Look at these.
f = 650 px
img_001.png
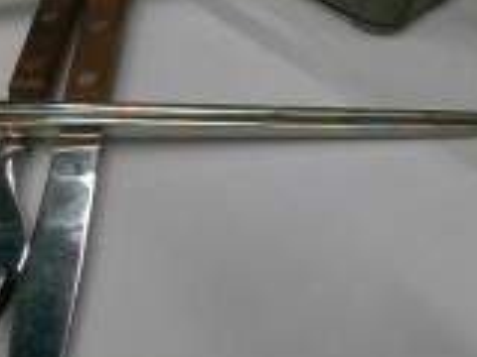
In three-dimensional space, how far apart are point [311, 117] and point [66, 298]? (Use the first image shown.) ~9.0 cm
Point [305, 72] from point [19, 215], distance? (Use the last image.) ~10.5 cm
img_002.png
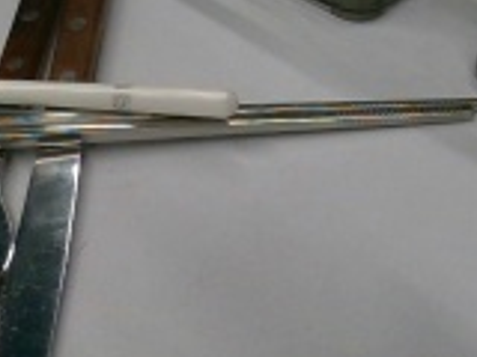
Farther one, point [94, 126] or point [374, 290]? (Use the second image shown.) point [94, 126]
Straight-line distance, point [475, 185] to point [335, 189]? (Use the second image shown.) ~3.7 cm
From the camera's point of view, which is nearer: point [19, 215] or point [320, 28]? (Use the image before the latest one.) point [19, 215]
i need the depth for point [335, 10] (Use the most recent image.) ~23.8 cm
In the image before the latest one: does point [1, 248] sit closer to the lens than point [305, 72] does yes
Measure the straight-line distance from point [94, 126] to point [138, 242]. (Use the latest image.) ~4.1 cm
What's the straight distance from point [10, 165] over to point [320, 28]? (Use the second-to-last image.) ~11.9 cm
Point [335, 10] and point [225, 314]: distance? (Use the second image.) ~12.7 cm
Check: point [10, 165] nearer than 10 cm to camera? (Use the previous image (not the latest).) no
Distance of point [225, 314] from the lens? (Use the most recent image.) ~15.6 cm
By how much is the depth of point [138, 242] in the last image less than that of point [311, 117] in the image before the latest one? 2.8 cm
